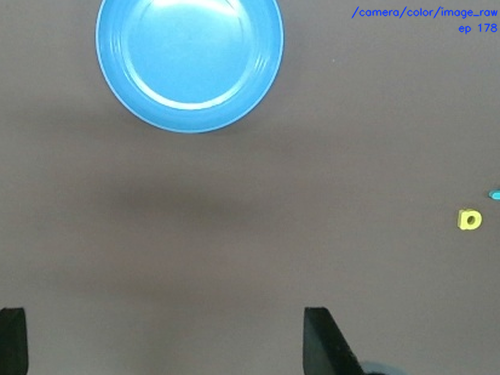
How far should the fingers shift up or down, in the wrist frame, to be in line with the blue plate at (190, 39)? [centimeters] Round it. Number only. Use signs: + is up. 14
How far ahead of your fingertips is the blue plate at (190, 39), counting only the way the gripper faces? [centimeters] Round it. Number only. 36
